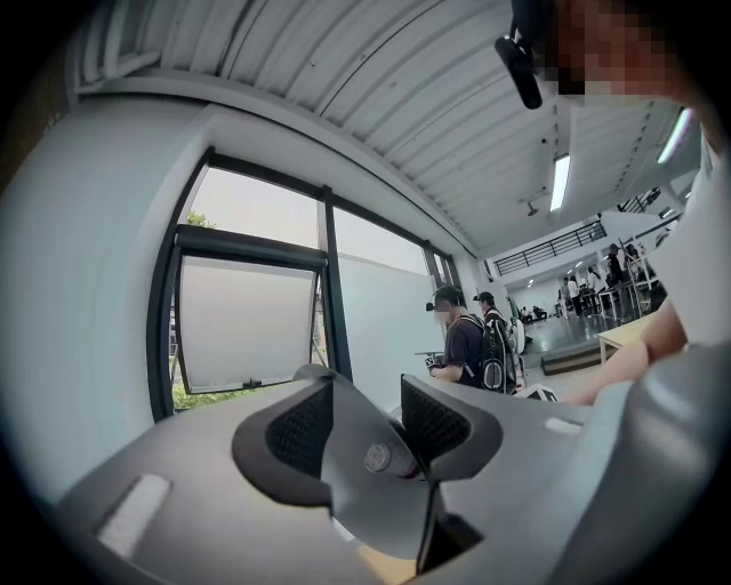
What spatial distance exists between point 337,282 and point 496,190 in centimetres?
254.5

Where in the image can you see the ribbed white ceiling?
[377, 81]

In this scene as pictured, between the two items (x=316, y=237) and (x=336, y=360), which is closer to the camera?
(x=336, y=360)

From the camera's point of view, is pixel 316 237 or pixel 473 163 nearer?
pixel 316 237

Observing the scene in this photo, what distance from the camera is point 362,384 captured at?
3.593 feet

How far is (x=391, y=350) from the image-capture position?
1.375 m

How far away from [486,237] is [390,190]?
280.7cm

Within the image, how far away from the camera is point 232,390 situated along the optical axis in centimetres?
78.6

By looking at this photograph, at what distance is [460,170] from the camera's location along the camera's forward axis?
61.97 inches

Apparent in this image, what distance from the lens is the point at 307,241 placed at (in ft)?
3.851

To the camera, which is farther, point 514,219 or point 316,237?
point 514,219

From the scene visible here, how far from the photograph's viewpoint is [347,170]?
3.949 feet

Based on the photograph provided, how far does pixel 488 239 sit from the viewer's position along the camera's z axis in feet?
10.477

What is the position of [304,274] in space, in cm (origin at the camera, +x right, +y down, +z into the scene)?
(-39.4, -12.2, 110.4)

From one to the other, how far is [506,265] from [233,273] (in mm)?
7410

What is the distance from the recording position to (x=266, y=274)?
0.958 metres

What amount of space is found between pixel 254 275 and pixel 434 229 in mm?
2288

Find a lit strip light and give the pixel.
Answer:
[559, 184]

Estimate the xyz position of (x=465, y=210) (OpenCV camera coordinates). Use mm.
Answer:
(1569, -1275, 2285)
